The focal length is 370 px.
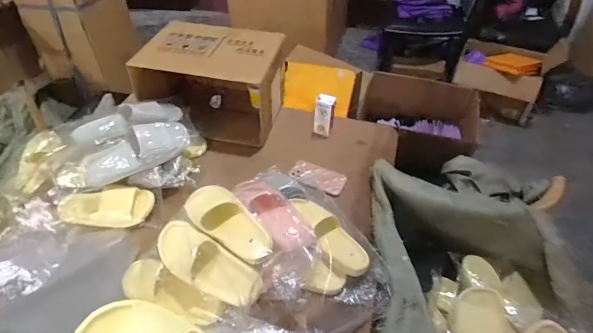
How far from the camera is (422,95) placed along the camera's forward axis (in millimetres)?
1541

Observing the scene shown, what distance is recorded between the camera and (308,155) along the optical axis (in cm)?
113.0

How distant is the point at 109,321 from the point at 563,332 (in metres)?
0.796

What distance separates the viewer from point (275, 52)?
1.031 meters

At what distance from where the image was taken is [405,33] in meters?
2.111

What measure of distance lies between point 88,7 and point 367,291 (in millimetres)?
1817

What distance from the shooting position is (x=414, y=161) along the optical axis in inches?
46.39

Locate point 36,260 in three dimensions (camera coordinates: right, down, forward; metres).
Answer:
(-0.558, 0.201, 0.790)

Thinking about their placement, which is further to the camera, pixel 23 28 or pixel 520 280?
pixel 23 28

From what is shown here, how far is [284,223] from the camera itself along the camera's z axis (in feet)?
2.545

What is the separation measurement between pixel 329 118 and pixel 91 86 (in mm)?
1571

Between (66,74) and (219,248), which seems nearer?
(219,248)

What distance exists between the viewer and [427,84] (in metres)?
1.500

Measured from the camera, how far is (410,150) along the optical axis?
1170 mm

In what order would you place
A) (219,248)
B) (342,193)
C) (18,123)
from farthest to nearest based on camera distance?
1. (18,123)
2. (342,193)
3. (219,248)

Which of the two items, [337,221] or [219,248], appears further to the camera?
[337,221]

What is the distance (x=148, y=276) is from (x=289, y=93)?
0.960 meters

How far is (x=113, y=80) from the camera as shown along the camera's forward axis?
203.3cm

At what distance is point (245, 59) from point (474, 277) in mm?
797

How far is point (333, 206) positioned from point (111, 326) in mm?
557

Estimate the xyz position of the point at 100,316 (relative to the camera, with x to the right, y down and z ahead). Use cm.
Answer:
(-24.6, 18.9, 46.2)

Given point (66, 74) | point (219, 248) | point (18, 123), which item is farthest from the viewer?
point (66, 74)

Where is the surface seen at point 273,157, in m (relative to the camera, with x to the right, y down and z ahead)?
(-0.071, -0.029, 1.125)
